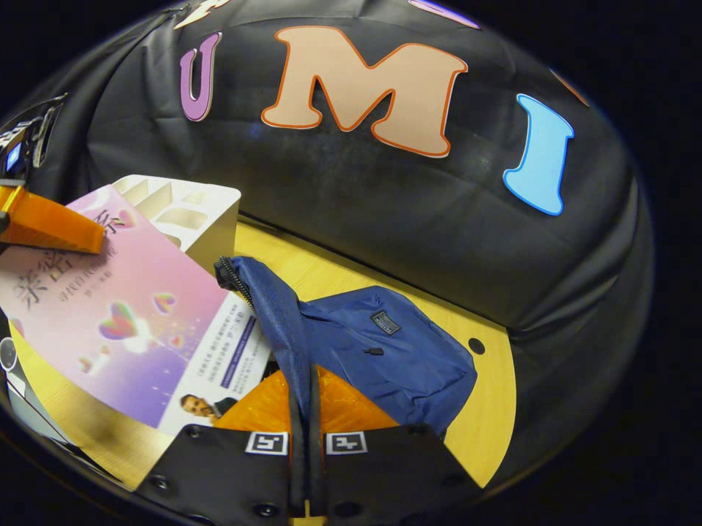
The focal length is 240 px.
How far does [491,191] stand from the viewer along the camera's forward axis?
38.0 cm

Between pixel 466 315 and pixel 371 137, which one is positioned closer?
pixel 371 137

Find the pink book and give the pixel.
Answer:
(123,321)

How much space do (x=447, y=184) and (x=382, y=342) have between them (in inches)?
13.59

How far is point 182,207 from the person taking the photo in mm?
305

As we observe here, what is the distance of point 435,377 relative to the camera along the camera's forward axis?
33.2 cm

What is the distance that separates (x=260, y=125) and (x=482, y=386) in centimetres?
80.1

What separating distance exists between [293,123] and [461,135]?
0.32 meters

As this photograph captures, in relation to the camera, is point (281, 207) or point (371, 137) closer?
point (371, 137)

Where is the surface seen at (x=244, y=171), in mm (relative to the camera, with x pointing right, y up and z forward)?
(-243, 253, 476)

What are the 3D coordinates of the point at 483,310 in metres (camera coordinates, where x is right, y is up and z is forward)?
(0.376, -0.141, 0.567)

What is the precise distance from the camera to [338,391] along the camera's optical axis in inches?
4.17

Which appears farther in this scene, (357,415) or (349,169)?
(349,169)

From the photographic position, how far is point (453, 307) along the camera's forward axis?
1.901 ft

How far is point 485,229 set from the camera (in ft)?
1.41

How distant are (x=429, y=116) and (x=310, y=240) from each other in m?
0.43

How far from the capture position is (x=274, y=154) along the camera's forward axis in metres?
0.43

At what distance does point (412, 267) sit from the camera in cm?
54.2
